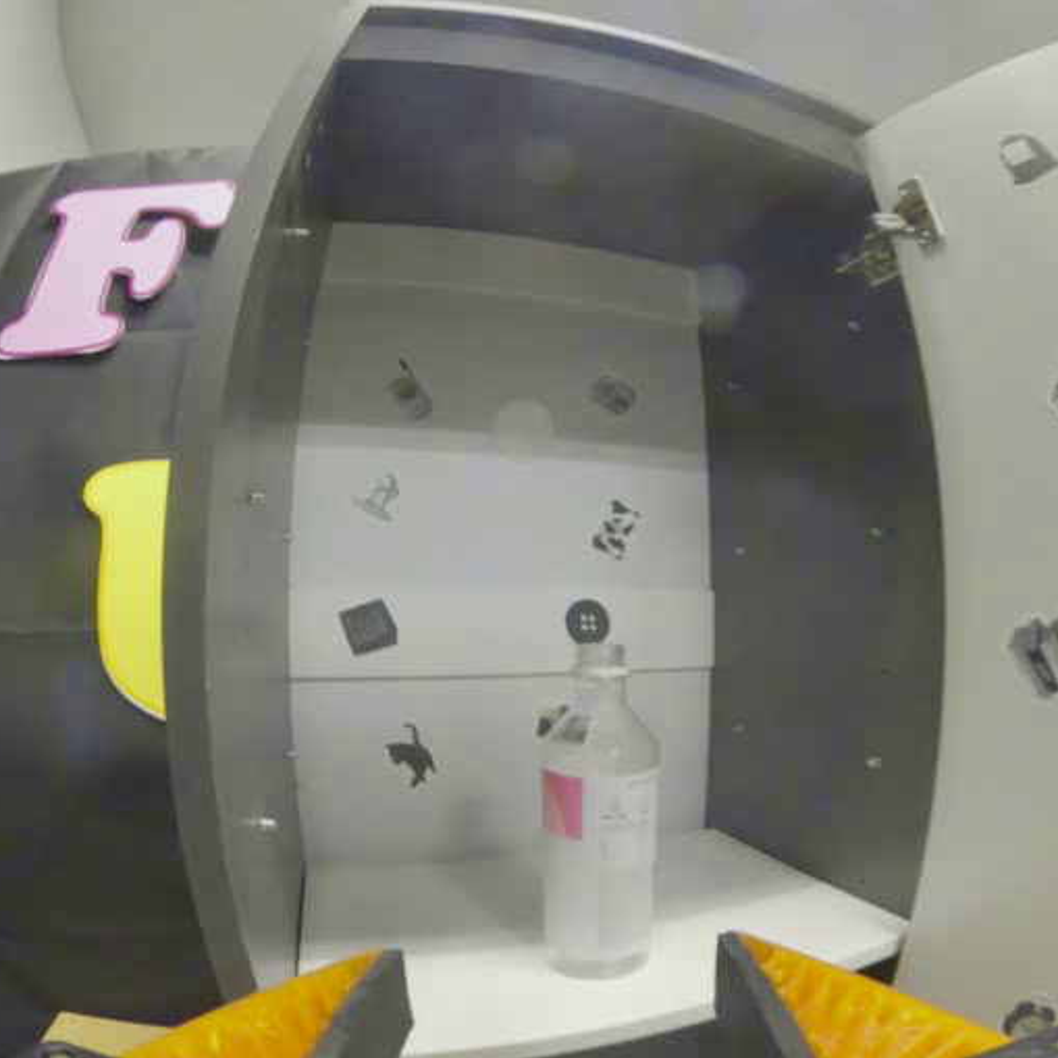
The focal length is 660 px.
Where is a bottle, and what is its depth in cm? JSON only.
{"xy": [599, 832], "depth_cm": 9.6}
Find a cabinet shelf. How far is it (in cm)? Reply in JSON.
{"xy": [483, 965], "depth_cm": 10.6}
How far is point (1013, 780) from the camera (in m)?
0.087
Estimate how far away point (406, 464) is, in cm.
15.3
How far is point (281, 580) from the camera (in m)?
0.126
